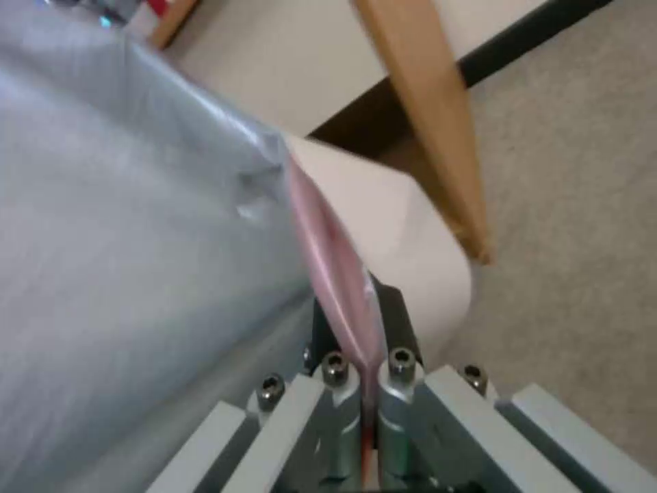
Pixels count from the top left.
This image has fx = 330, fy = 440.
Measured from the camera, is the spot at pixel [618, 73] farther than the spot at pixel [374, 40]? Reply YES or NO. YES.
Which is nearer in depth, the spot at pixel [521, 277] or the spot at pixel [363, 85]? The spot at pixel [363, 85] sits closer.
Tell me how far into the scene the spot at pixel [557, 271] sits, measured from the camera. Close to 44 cm.
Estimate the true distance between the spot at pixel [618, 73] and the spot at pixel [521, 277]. I'd say 29 cm.
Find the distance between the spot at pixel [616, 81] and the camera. That's 51 cm.
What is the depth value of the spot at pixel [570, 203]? Roughly 47 cm.
